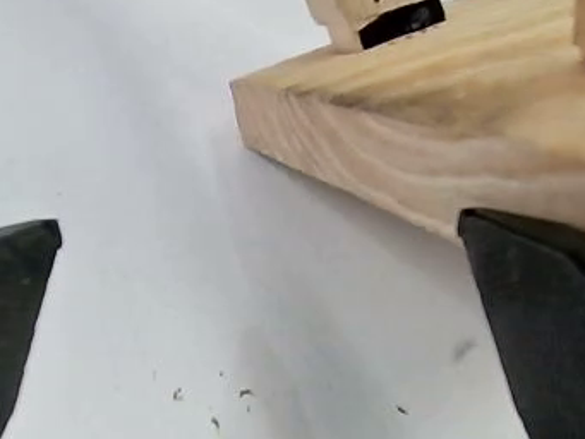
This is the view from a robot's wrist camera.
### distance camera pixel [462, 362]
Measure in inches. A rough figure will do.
7in.

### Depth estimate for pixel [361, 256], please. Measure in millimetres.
188mm.

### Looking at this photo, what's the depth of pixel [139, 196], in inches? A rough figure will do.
8in.

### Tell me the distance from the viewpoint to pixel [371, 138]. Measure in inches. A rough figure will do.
5in.

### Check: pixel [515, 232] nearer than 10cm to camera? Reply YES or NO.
YES.

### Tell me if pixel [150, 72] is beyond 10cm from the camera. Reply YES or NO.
YES.

